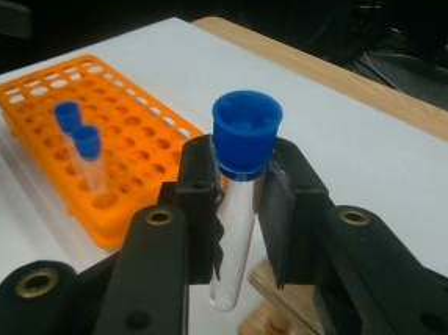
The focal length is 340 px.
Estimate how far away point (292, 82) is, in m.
0.461
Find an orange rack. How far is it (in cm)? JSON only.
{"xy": [144, 132], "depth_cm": 31.6}
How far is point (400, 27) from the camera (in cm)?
185.7
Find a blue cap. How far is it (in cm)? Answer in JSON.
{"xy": [246, 110], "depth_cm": 7.2}
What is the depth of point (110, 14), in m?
1.239
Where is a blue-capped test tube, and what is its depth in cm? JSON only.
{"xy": [86, 133], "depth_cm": 20.0}
